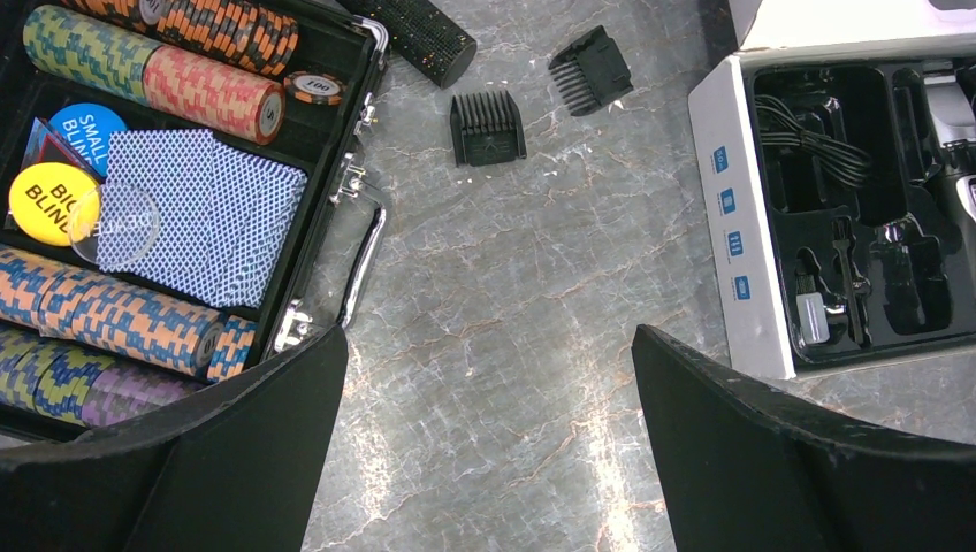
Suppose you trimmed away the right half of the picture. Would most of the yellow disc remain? yes
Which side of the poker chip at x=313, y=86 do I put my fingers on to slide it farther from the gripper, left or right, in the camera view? right
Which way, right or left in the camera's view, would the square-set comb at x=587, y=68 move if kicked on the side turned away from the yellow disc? left
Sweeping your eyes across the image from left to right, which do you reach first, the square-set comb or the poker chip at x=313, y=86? the poker chip
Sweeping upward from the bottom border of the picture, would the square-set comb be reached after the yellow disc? yes
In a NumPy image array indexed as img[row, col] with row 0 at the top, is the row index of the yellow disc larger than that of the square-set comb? yes
